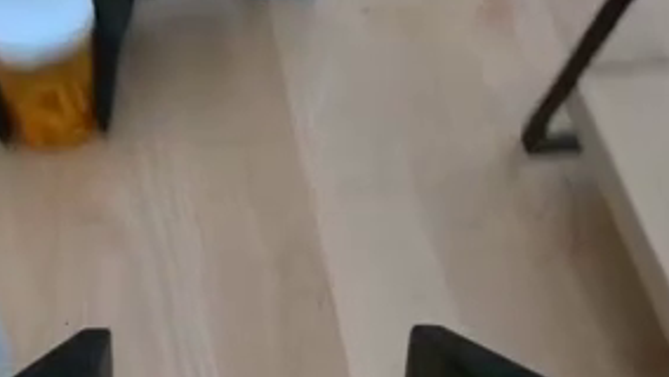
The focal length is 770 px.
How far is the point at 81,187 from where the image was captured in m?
0.302

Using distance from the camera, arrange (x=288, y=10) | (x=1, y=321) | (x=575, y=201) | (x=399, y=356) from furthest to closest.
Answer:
(x=288, y=10)
(x=575, y=201)
(x=399, y=356)
(x=1, y=321)

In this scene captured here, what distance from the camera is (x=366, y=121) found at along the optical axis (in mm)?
348

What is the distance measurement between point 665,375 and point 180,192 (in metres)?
0.196

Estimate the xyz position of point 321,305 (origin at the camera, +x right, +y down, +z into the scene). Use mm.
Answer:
(-6, 45, 294)

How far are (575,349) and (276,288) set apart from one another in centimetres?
11.4

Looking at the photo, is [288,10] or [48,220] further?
[288,10]

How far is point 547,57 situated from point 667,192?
11.4cm

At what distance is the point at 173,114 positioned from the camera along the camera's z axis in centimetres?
33.1

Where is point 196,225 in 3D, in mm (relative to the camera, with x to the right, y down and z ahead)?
(-56, 15, 303)

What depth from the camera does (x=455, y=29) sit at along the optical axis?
39.0cm

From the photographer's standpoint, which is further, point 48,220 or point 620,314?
point 620,314

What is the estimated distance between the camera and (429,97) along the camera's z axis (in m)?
0.363

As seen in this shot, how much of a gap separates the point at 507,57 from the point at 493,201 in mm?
84

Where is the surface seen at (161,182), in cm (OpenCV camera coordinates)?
(-7.2, -0.2, 31.0)

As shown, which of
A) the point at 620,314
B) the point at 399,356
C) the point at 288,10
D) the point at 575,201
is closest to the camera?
the point at 399,356

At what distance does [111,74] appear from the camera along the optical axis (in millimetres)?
313

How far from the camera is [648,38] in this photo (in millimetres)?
408

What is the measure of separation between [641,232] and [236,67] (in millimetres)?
178

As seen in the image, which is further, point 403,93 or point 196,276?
point 403,93

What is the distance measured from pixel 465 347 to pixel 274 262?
0.205 meters

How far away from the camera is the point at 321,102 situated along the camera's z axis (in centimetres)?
35.0

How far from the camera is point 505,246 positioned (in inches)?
12.81
